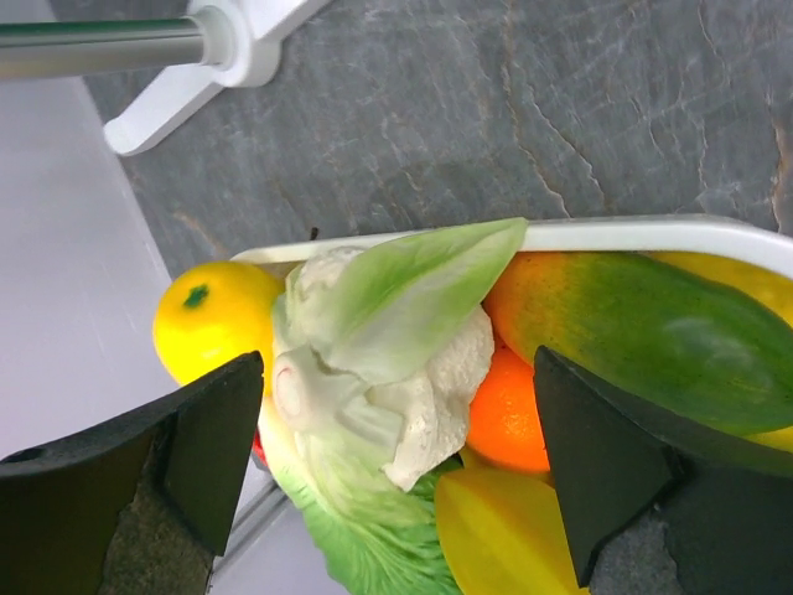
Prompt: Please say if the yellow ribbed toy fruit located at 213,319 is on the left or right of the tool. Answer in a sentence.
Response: The yellow ribbed toy fruit located at 213,319 lies to the gripper's left.

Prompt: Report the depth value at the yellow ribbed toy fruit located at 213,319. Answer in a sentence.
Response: The distance between the camera and the yellow ribbed toy fruit located at 213,319 comes out to 24.3 centimeters.

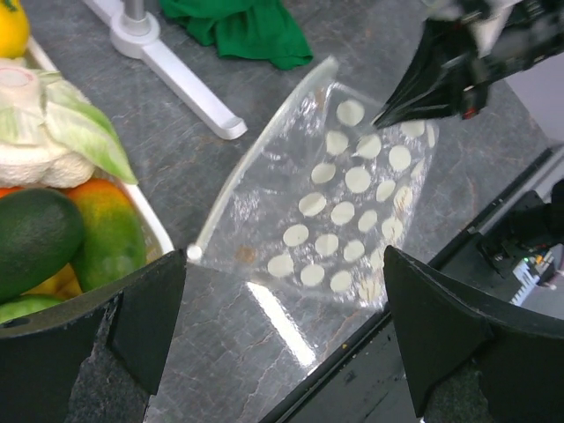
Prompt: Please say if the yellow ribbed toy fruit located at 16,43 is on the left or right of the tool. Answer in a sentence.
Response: The yellow ribbed toy fruit located at 16,43 lies to the gripper's left.

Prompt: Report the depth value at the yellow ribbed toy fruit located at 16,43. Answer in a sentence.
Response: The distance between the camera and the yellow ribbed toy fruit located at 16,43 comes out to 27.9 centimeters.

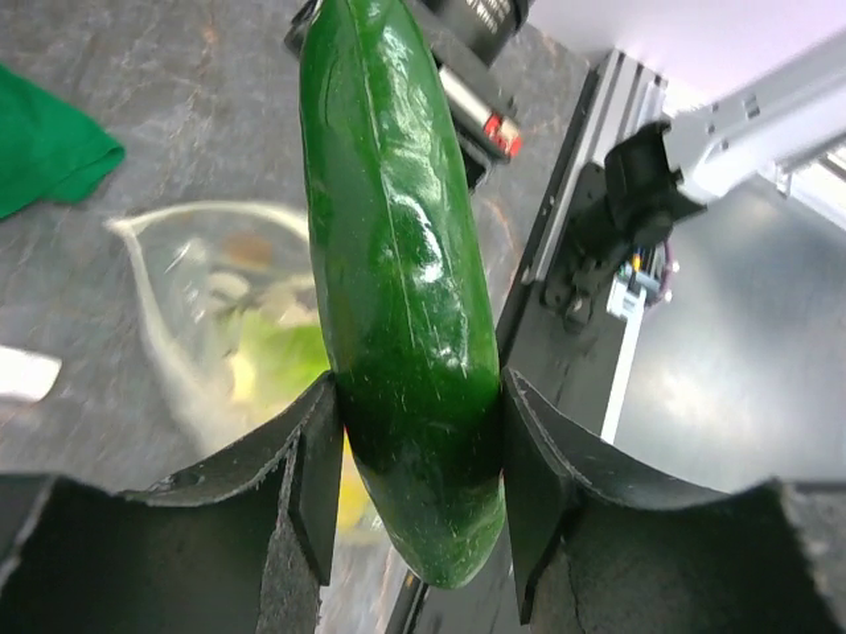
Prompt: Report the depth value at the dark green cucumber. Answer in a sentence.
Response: The distance between the camera and the dark green cucumber comes out to 11.4 centimeters.

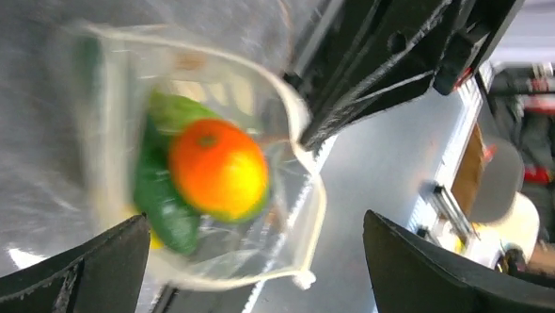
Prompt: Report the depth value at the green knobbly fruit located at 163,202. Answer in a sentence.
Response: The distance between the camera and the green knobbly fruit located at 163,202 comes out to 25.3 centimeters.

